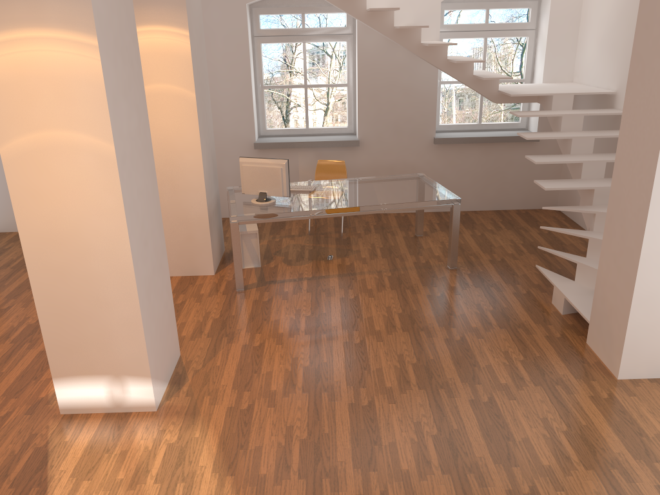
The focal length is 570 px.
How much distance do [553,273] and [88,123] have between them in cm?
408

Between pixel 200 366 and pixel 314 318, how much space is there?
110 cm

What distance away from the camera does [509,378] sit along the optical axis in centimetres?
402

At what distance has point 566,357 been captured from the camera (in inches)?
168

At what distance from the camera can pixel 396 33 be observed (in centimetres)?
622

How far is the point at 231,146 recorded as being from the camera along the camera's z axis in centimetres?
730

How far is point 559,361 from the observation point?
4.20 m

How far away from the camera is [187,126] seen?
17.4ft

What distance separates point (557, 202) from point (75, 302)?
6274mm

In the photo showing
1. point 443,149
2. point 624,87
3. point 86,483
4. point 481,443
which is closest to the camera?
point 86,483

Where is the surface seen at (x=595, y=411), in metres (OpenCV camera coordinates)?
(1.70, 1.05, 3.66)

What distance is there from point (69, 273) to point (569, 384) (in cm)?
334

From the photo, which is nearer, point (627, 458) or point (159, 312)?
point (627, 458)

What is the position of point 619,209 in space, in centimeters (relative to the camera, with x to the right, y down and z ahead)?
(197, -26, 389)

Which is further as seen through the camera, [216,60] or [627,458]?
[216,60]

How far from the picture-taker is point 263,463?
3.29 metres

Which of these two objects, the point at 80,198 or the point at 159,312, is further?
the point at 159,312

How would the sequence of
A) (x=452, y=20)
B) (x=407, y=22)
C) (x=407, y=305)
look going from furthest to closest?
(x=452, y=20) → (x=407, y=22) → (x=407, y=305)

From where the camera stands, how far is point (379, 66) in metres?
6.98

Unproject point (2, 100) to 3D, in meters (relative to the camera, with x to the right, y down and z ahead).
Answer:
(-1.74, -0.78, 3.04)

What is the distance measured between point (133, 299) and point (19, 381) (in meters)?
1.39

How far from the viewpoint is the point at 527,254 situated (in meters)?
6.18

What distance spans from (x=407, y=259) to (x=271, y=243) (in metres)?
1.62
